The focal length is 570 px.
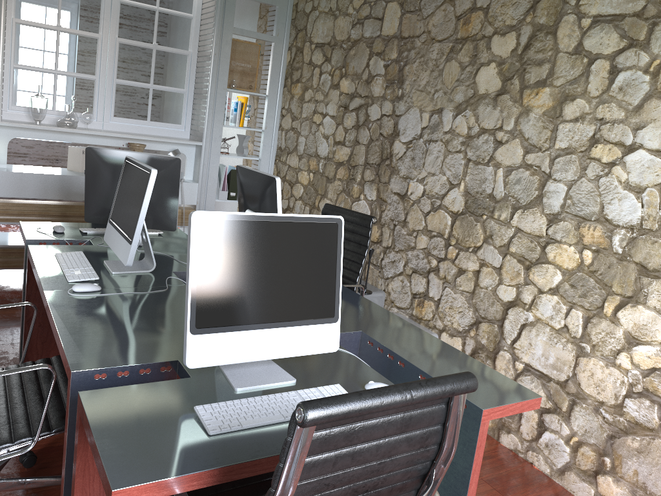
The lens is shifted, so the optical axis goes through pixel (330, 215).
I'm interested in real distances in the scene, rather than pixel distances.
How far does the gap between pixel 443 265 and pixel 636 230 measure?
1142 mm

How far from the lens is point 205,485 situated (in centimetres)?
122

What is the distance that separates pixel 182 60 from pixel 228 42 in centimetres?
48

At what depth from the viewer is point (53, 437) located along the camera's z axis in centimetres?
248

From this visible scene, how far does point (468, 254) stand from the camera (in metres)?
3.16

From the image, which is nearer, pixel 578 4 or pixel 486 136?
pixel 578 4

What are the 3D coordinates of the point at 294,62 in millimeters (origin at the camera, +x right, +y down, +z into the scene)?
(-309, -1321, 4934)

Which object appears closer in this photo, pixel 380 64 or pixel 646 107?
pixel 646 107

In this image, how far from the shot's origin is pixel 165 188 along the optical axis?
3.03 metres

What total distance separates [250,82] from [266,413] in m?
4.04

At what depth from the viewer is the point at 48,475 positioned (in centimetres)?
224

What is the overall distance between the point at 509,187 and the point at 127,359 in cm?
206

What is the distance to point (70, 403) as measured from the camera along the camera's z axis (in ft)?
5.17

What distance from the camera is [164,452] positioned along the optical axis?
4.11 ft

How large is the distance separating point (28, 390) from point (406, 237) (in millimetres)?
2294

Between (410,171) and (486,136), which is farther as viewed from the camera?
(410,171)

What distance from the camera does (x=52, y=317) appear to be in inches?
75.2

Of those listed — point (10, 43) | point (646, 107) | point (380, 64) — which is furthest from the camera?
point (10, 43)

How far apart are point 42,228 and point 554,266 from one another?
266cm

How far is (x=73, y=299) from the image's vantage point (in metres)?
2.10

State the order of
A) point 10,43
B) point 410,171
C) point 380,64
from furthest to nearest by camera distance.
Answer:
1. point 10,43
2. point 380,64
3. point 410,171

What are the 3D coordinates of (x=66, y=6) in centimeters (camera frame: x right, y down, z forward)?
(-203, -162, 441)

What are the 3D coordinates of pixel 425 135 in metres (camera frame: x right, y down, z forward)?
(0.58, -0.49, 3.49)
